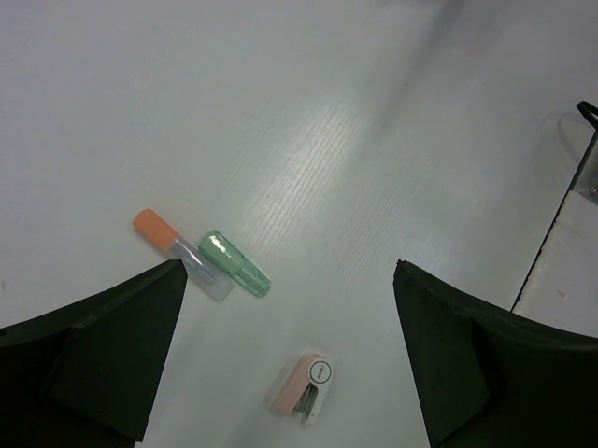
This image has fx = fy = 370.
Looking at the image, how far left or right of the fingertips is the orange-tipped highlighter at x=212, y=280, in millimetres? Left by 83 mm
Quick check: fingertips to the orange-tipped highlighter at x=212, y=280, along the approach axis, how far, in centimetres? 11.4 cm
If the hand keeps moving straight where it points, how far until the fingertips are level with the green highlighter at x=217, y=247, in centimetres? 13.8 cm
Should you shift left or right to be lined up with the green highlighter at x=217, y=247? Left
